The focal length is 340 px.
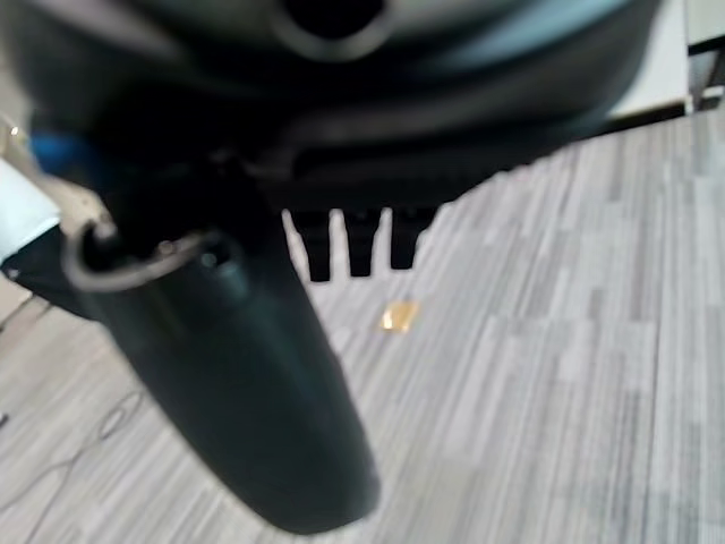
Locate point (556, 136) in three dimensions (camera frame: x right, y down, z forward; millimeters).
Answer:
(32, -24, 57)

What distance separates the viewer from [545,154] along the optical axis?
0.06m

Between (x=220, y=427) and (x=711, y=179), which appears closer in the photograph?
(x=220, y=427)

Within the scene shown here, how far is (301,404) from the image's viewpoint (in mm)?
87

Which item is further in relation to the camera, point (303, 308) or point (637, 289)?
point (637, 289)

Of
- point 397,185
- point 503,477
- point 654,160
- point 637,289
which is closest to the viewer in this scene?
point 397,185

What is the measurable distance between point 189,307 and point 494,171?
63mm

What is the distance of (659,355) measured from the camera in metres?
0.61

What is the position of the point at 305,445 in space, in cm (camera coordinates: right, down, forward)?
(-1.5, 4.4, 9.2)

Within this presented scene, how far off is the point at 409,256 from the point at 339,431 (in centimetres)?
5.7

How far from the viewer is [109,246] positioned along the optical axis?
7.0cm

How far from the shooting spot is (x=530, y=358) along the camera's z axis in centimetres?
73.4

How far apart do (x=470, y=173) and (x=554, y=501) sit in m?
0.67

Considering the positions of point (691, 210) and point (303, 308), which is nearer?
point (303, 308)

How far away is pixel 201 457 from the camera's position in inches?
3.53

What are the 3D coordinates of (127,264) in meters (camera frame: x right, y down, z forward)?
(-0.048, -0.004, 0.070)

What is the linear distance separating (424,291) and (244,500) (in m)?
1.00

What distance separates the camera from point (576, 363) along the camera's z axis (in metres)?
0.68

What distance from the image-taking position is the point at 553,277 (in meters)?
0.85

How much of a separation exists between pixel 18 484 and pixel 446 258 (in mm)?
2064

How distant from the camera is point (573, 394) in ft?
2.10

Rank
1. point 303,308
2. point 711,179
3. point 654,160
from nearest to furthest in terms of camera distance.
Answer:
point 303,308
point 711,179
point 654,160

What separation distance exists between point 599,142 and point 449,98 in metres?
1.41
